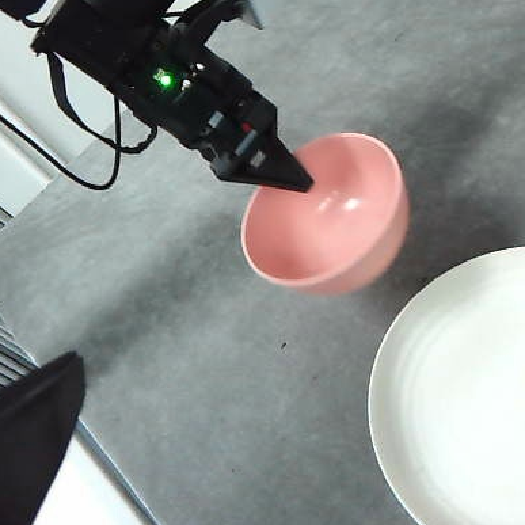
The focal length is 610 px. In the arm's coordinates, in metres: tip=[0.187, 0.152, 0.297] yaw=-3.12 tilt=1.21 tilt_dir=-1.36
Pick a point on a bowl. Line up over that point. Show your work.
Bowl: pixel (333, 231)
Where the gripper would land: below the image
Gap right in the image ≈ -0.081 m
Gap up in the image ≈ 0.258 m
Image right, in the arm's axes = (cos(yaw), sin(yaw)) = (cos(-3.12), sin(-3.12)) = (-1.000, -0.022)
Image up, in the arm's axes = (-sin(yaw), cos(yaw)) = (0.022, -1.000)
Move = gap right × image right + gap up × image up = -0.081 × (-1.000, -0.022) + 0.258 × (0.022, -1.000) = (0.087, -0.256) m
Target = tip + move = (0.187, 0.152) + (0.087, -0.256) = (0.274, -0.104) m
Length of the move = √(0.087² + (-0.256)²) = 0.270 m
Lined up to begin with (within 0.02 m)? 0.270 ≥ 0.02, so no
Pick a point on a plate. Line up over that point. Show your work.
Plate: pixel (474, 395)
Where the gripper would land: below the image
Gap right in the image ≈ -0.013 m
Gap up in the image ≈ 0.133 m
Image right, in the arm's axes = (cos(yaw), sin(yaw)) = (cos(-3.12), sin(-3.12)) = (-1.000, -0.022)
Image up, in the arm's axes = (-sin(yaw), cos(yaw)) = (0.022, -1.000)
Move = gap right × image right + gap up × image up = -0.013 × (-1.000, -0.022) + 0.133 × (0.022, -1.000) = (0.016, -0.133) m
Target = tip + move = (0.187, 0.152) + (0.016, -0.133) = (0.203, 0.019) m
Length of the move = √(0.016² + (-0.133)²) = 0.134 m
Lined up to begin with (within 0.02 m)? 0.134 ≥ 0.02, so no
